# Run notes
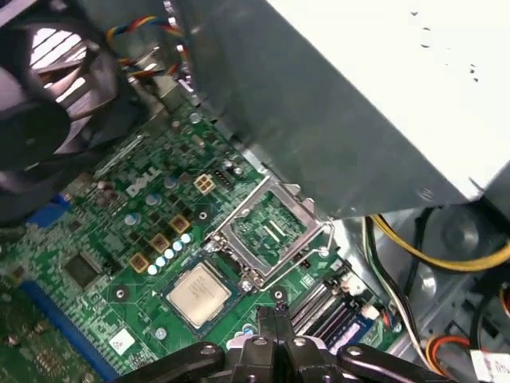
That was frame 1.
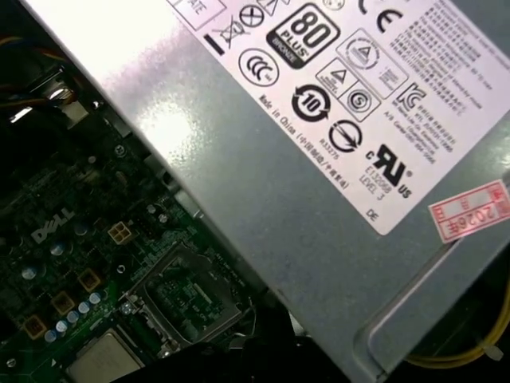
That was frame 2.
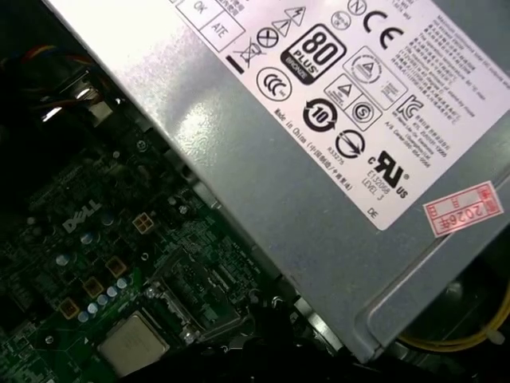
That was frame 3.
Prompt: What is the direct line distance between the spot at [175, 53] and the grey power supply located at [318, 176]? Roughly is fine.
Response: 4 cm

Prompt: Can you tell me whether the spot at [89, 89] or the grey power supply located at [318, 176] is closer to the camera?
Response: the grey power supply located at [318, 176]

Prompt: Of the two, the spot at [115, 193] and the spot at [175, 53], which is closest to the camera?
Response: the spot at [175, 53]

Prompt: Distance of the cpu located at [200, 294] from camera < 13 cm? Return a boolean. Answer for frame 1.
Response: false

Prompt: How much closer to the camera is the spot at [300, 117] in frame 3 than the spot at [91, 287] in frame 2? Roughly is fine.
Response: 11 cm

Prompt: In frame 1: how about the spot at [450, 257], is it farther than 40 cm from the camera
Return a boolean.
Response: false

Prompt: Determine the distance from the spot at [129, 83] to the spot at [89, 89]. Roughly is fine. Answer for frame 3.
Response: 14 cm

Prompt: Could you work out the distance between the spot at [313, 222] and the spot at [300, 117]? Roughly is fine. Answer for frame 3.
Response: 2 cm

